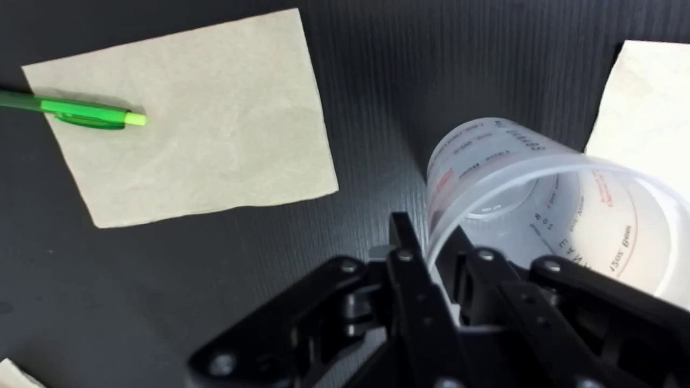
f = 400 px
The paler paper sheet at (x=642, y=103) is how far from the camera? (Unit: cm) Close to 21.1 cm.
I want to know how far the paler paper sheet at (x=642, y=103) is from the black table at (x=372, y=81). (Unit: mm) Around 144 mm.
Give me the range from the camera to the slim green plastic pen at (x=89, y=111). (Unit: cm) It's about 22.6 cm away.
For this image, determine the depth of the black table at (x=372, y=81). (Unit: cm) Its depth is about 21.5 cm.
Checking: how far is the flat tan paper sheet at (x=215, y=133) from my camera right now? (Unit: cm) Maybe 23.3 cm.
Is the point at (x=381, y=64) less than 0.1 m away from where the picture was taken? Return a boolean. false
